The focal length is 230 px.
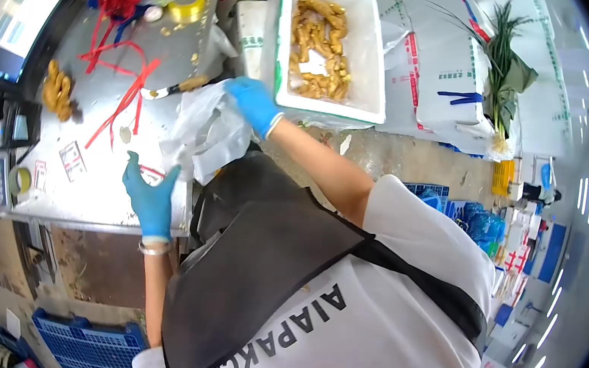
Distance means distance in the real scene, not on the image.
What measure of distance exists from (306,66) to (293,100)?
0.33 meters

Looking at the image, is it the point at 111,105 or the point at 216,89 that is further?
the point at 111,105

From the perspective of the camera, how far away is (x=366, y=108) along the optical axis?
2.269ft

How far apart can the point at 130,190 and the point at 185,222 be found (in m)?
0.26

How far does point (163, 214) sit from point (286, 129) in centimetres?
24.5

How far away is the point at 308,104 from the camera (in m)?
0.56

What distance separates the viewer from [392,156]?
6.196 ft

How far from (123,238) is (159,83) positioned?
547 millimetres

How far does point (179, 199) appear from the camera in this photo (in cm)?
56.3

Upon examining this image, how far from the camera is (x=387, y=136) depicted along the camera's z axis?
1.81 meters

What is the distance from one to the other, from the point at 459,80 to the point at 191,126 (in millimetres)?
1093

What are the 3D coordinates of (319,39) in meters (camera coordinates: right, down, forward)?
(0.107, -0.541, 0.751)

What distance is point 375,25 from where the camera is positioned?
0.63 m

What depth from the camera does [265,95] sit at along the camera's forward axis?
38.2 centimetres

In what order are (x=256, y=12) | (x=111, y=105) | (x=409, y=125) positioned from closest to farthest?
(x=111, y=105) < (x=256, y=12) < (x=409, y=125)

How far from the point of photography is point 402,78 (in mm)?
1236

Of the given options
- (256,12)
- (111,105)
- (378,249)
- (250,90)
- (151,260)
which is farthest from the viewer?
(256,12)

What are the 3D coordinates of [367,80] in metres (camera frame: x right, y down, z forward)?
(0.257, -0.349, 0.714)

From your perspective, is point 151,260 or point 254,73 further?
point 254,73

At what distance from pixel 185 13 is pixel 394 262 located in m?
0.75

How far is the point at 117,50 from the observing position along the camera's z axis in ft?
1.40

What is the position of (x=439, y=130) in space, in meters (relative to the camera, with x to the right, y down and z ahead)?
(0.785, -0.285, 1.049)

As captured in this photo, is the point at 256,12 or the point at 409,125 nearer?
the point at 256,12
